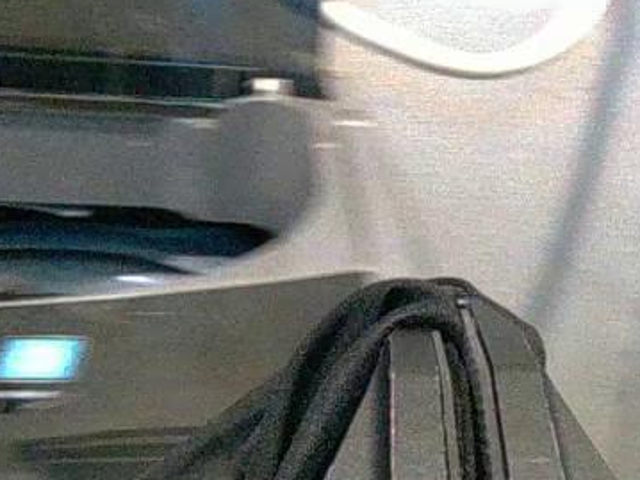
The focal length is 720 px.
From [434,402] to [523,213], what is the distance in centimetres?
65.1

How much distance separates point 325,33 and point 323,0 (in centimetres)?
2.2

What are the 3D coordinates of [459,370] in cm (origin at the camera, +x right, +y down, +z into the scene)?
(1.7, 1.6, 8.9)

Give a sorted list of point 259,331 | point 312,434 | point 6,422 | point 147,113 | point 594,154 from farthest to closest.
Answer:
point 594,154 > point 147,113 > point 259,331 > point 6,422 > point 312,434

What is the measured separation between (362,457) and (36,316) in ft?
0.580

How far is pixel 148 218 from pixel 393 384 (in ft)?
1.522

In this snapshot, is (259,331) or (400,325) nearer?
(400,325)

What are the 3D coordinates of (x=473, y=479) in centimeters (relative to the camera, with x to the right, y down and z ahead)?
(1.6, 2.5, 7.6)

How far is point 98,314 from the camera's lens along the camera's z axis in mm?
233

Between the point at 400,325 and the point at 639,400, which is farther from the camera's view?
the point at 639,400

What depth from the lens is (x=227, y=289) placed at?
0.822ft

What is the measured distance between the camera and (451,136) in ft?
2.223

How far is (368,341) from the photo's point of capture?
0.096 m

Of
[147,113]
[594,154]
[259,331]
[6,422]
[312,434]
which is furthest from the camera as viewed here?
[594,154]

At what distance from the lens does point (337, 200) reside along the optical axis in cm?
32.0

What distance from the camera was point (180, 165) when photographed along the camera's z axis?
50.4 cm

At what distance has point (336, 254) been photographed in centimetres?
27.4

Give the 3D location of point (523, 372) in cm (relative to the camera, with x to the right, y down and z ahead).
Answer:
(2.5, 1.6, 8.6)

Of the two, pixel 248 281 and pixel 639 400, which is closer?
pixel 248 281

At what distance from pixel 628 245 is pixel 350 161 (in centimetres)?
46.2

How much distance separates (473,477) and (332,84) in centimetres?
44.3

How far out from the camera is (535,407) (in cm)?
8.0

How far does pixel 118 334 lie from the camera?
0.228 m
